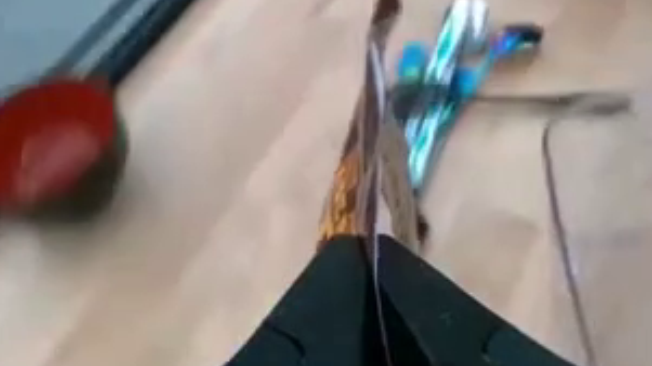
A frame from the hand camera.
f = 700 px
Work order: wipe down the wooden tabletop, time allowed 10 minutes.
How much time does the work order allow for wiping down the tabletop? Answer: The work order allows 10 minutes.
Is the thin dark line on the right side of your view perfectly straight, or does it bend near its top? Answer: It bends near its top.
Measure the straight-line distance from the spot at 219,328 to the red bowl seen at 40,150. Answer: My estimate is 18.6cm.
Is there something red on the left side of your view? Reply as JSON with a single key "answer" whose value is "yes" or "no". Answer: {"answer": "yes"}
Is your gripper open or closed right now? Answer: Closed, fingertips together
